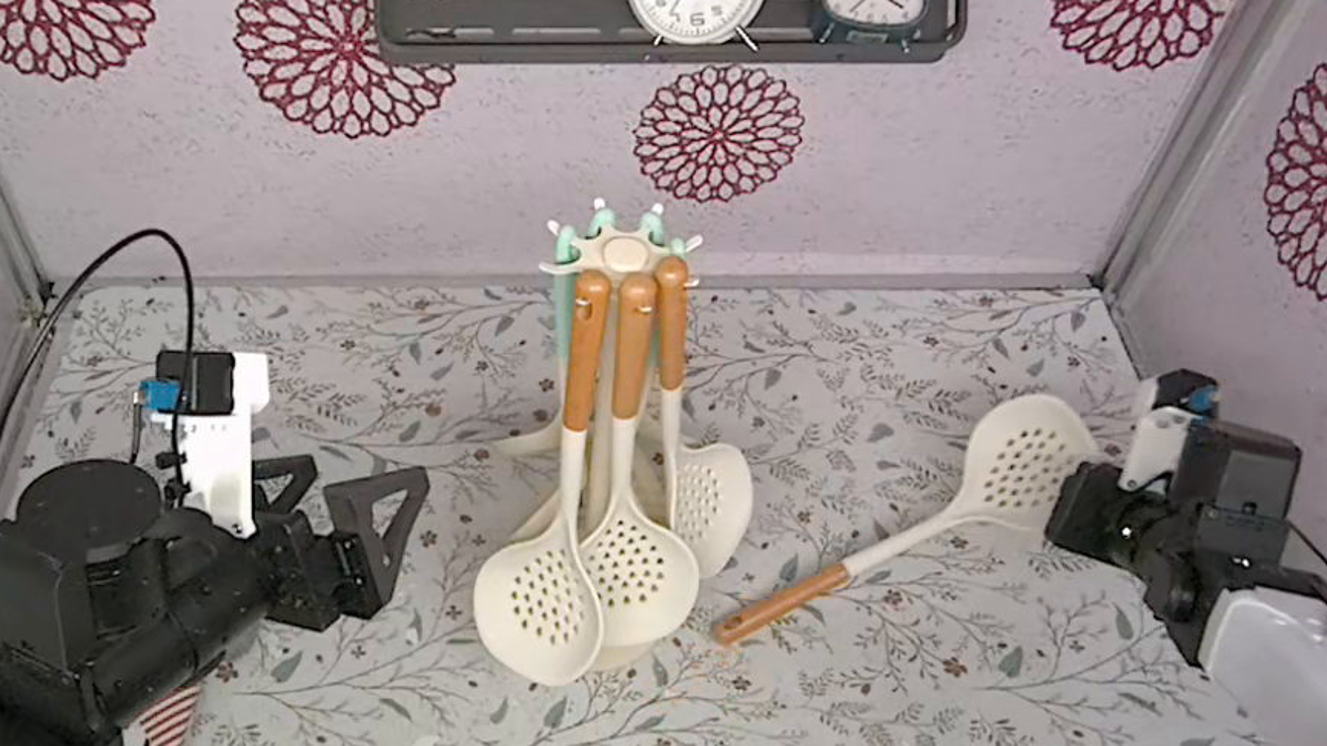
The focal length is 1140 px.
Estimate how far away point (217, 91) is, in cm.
109.5
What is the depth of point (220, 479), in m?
0.56
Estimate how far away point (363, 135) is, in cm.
113.5
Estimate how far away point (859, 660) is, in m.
0.96
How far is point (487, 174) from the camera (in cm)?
117.6
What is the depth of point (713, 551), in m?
0.93
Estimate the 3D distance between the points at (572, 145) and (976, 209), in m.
0.45
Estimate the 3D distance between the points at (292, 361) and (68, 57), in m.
0.36
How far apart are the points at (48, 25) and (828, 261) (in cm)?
82.9
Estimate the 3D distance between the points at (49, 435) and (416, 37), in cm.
52.1
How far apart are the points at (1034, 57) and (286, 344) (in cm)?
78.3
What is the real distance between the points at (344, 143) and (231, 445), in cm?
64.7
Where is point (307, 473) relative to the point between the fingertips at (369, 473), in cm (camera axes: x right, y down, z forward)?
-3.9, 0.1, 2.0
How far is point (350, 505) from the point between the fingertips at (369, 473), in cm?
9.8
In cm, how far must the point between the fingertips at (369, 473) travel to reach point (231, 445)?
11.0
